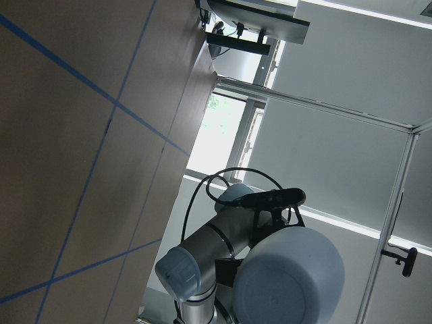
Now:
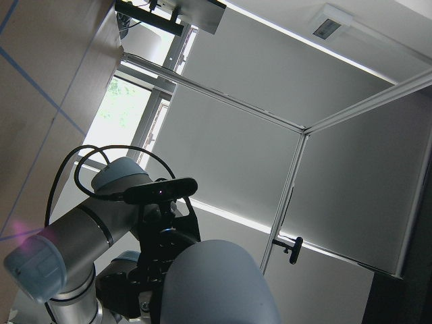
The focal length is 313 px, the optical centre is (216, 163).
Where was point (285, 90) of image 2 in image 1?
[390, 82]
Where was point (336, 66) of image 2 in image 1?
out of view
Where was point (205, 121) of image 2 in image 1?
[302, 125]
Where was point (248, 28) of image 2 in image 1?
[341, 22]
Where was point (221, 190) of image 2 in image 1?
[323, 194]
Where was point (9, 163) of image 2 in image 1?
[133, 190]
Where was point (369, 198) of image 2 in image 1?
out of view
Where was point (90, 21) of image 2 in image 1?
[186, 60]
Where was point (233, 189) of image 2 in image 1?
[337, 193]
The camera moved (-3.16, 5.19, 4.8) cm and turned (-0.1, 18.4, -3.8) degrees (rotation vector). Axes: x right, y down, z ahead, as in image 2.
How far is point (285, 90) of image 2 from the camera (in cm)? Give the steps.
Same point in image 1: (390, 82)
Lens distortion: small
With the camera's turn undone = (390, 82) rotated by (0.1, -18.4, 3.8) degrees = (279, 98)
Shift in y = 98 - 90 = 8 px, too small to triangulate
Estimated depth: about 272.6 cm
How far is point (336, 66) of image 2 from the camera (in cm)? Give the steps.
Same point in image 1: out of view, so can't triangulate
Estimated depth: about 281.9 cm
